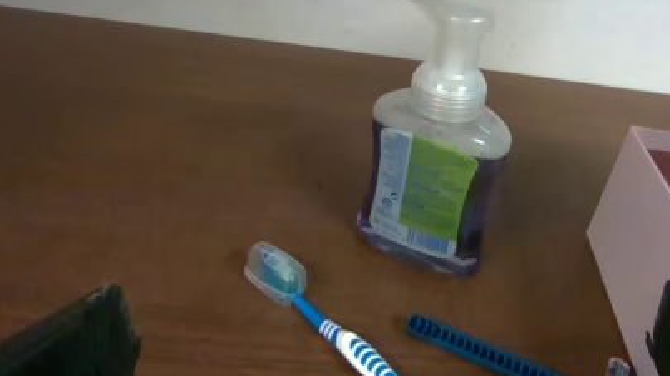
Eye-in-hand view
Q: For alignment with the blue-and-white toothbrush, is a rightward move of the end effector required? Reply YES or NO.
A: NO
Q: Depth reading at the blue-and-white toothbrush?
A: 11.8 in
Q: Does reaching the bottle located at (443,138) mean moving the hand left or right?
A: right
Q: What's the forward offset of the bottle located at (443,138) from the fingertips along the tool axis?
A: 7.3 in
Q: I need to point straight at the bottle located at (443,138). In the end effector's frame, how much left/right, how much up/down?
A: right: 0.9 in, then down: 2.5 in
